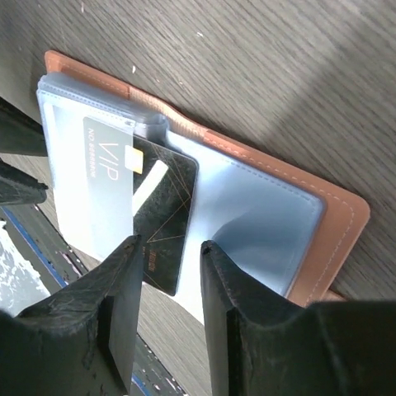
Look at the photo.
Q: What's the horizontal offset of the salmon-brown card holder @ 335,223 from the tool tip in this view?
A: 5.2 cm right
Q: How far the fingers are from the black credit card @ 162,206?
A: 1.7 cm
